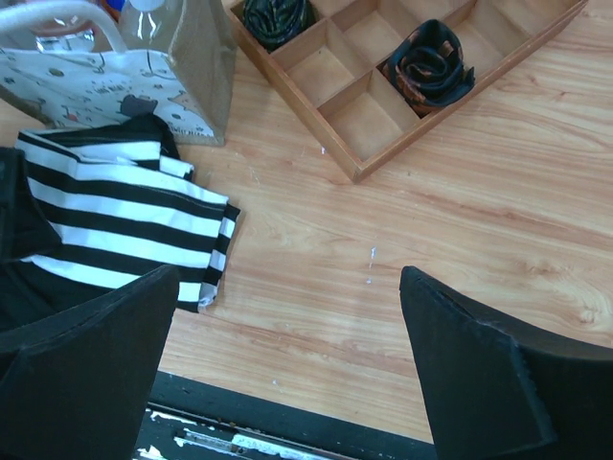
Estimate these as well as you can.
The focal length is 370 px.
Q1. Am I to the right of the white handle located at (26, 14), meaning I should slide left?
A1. Yes

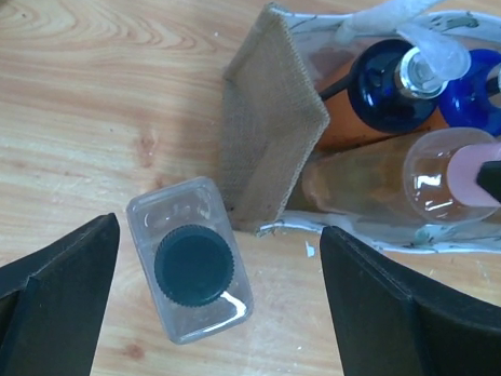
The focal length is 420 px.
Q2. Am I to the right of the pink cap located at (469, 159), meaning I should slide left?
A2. No

